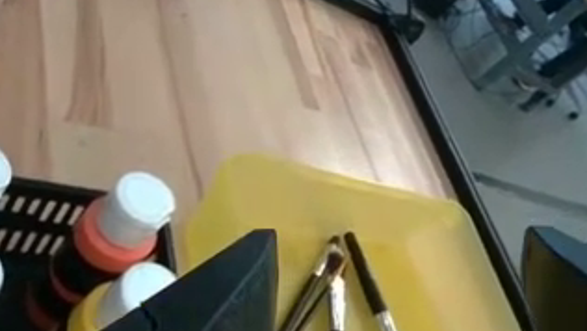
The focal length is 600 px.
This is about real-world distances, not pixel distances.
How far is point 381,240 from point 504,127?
121.49 inches

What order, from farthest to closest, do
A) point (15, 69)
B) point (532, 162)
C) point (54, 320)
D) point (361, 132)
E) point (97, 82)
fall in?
point (532, 162) → point (361, 132) → point (97, 82) → point (15, 69) → point (54, 320)

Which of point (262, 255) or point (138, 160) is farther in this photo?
point (138, 160)

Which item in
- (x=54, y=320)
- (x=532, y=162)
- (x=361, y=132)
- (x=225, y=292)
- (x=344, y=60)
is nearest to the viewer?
(x=225, y=292)

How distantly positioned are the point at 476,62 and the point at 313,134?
324.8 centimetres

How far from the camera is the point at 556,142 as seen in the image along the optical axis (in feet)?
12.61

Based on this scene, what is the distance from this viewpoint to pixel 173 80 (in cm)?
48.5

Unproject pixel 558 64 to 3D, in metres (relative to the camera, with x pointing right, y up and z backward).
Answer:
(1.620, 0.620, -3.550)

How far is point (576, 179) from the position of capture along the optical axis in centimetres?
366.7

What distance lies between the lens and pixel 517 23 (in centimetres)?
348.5

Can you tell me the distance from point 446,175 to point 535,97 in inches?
135.02

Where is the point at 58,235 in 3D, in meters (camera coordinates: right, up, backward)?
(-0.117, -0.035, -0.320)

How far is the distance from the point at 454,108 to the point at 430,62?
330 mm

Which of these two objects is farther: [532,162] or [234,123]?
[532,162]

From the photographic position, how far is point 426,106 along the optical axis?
741 millimetres

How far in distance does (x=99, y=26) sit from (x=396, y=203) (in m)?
0.26

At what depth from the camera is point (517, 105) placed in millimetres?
3756

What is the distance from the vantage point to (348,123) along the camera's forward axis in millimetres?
620

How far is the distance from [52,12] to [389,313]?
33.0 cm

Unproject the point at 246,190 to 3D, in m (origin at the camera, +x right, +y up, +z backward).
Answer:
(-0.030, -0.016, -0.404)

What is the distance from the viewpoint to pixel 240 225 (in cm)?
43.1

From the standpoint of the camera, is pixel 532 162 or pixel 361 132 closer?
pixel 361 132

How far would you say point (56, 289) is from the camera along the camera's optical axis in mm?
291
